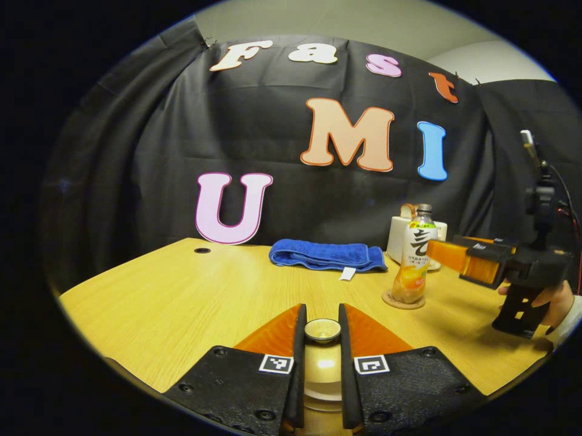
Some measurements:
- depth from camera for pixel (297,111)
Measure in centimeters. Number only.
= 64.1
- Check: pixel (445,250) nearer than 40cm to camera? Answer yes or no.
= Yes.
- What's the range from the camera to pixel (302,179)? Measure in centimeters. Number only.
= 66.5
